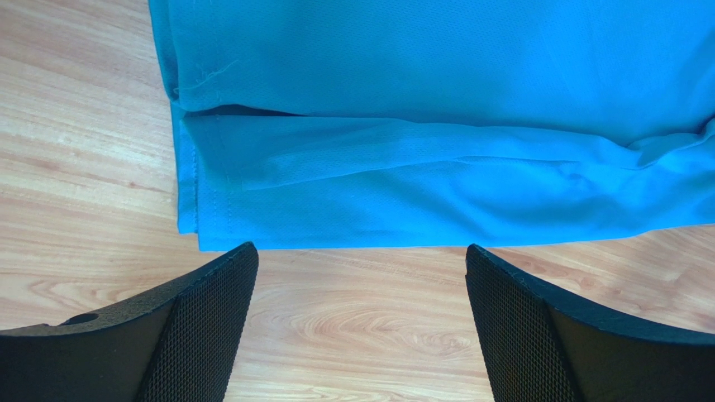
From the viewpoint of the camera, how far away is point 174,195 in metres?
0.20

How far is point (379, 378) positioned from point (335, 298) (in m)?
0.12

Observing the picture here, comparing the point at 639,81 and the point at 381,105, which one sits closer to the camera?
the point at 381,105

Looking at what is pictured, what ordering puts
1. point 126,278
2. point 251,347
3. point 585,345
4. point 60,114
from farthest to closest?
point 251,347 > point 126,278 > point 60,114 > point 585,345

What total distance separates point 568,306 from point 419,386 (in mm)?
320

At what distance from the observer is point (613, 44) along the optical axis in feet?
0.72

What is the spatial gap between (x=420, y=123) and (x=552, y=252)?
183mm

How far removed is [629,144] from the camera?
0.26 meters

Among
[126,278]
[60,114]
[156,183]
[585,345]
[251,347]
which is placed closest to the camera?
[585,345]

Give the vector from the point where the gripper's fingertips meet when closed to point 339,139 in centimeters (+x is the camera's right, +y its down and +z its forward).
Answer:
(-1.2, -5.5, 5.2)

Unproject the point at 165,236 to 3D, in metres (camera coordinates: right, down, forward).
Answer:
(-0.118, 0.019, 0.216)

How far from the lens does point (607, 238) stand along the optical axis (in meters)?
0.30

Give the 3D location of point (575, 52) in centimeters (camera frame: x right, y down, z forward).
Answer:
(12.9, -9.2, 21.7)

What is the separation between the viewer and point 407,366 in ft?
1.11

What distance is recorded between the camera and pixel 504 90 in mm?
217

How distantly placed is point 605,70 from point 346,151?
0.573 feet

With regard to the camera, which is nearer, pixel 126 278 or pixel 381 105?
pixel 381 105

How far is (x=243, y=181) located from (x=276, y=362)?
17.1 centimetres

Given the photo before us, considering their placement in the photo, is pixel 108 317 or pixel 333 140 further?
pixel 333 140

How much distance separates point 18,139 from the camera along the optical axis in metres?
0.17

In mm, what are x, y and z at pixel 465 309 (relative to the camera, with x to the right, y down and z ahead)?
(91, 92, 318)

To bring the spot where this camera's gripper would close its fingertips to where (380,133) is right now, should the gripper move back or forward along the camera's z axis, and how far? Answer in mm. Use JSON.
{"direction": "forward", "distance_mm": 55}

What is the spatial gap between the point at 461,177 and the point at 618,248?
19.9cm

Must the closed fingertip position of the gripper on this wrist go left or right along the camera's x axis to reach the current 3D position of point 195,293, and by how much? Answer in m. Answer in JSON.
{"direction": "left", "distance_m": 0.043}

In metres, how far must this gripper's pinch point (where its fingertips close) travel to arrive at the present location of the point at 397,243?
0.11

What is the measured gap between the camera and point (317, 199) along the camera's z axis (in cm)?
22.1

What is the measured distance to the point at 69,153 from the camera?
0.18 meters
